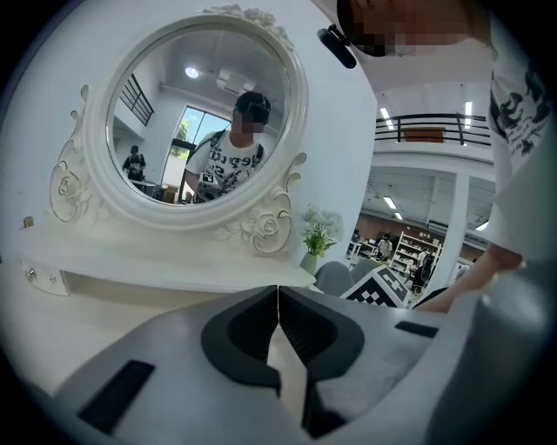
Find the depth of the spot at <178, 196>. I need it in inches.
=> It's roughly 9.7 in from the lens.
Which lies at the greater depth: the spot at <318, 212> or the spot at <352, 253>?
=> The spot at <352, 253> lies farther out.
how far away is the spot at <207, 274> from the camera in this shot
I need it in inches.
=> Approximately 8.9 in.
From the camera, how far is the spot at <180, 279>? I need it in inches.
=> 7.2 in or so.
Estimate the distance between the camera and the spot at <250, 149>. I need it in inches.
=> It's roughly 11.8 in from the lens.
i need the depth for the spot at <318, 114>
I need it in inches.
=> It's 14.8 in away.
